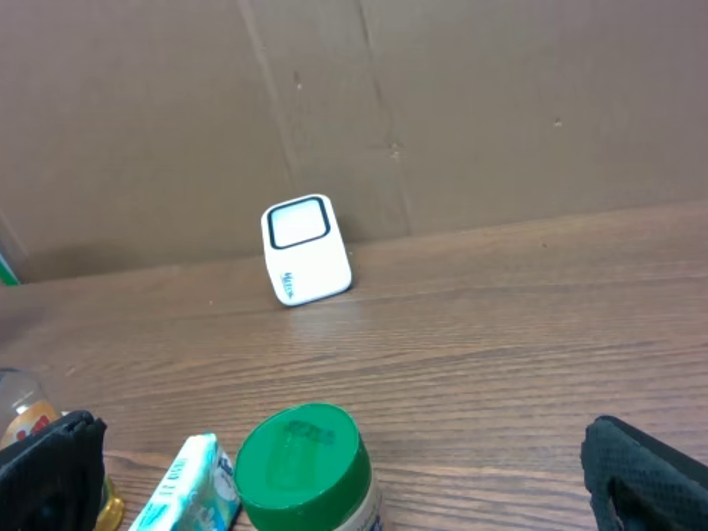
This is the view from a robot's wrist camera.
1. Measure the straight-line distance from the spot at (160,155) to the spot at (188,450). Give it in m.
0.534 meters
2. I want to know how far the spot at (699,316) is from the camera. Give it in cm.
37.0 centimeters
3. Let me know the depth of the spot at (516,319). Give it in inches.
16.8 inches
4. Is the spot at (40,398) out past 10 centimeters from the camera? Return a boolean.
true
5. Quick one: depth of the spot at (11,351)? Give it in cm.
64.3 centimeters
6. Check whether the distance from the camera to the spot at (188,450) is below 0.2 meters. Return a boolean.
false
